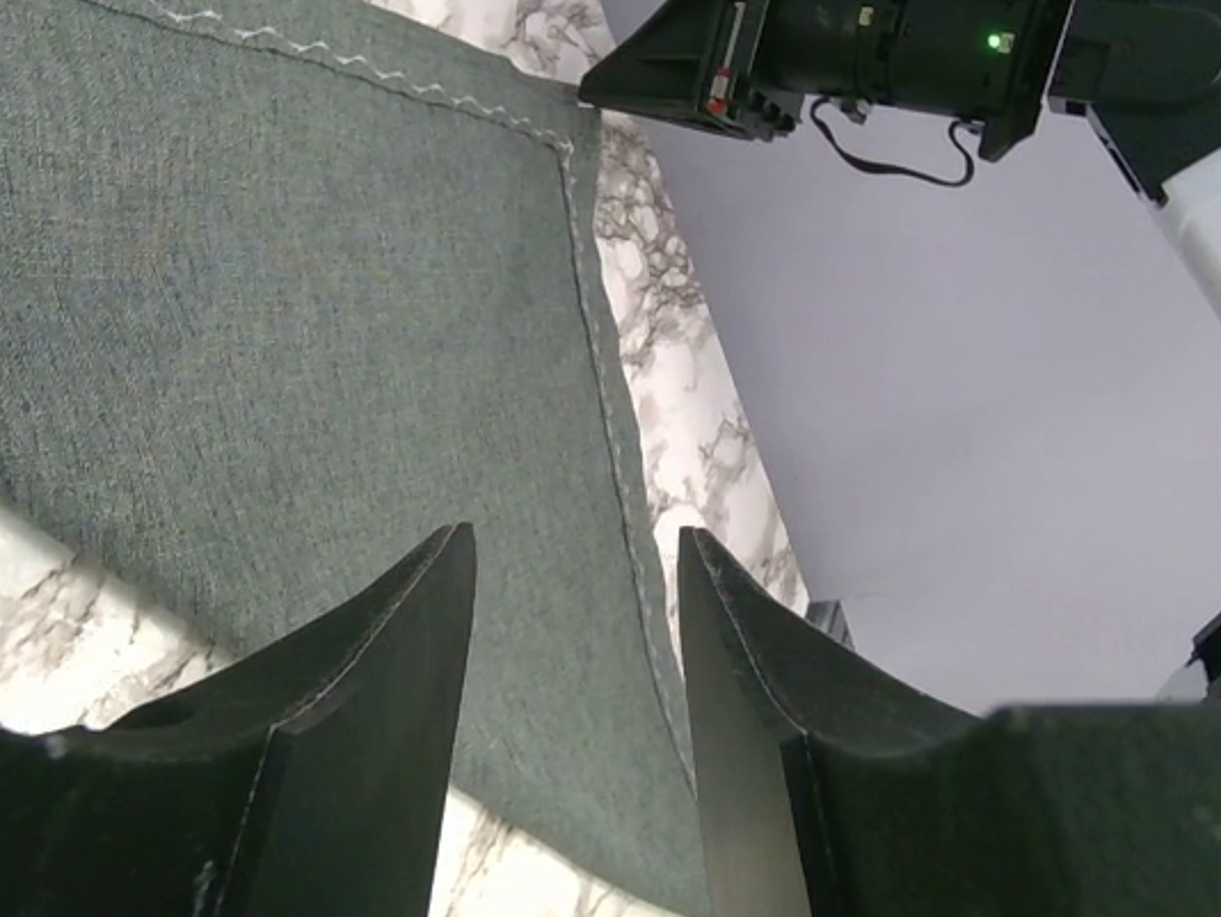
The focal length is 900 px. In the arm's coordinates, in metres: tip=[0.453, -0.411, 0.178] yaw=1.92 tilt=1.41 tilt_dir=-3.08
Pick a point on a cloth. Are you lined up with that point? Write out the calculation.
Cloth: at (243, 298)
Where the gripper would land, going straight down: (63, 622)
Error right in the picture: about 0.031 m
Error up in the picture: about 0.106 m
Picture right, in the arm's axes = (cos(yaw), sin(yaw)) = (cos(1.92), sin(1.92)) = (-0.342, 0.940)
Picture up, in the arm's axes = (-sin(yaw), cos(yaw)) = (-0.940, -0.342)
Move = error right * picture right + error up * picture up = 0.031 * (-0.342, 0.940) + 0.106 * (-0.940, -0.342) = (-0.110, -0.007) m
New position = tip + move = (0.453, -0.411) + (-0.110, -0.007) = (0.343, -0.418) m
Distance to move = sqrt((-0.110)^2 + (-0.007)^2) = 0.110 m
Lined up (within 0.02 m)? 0.110 >= 0.02, so no
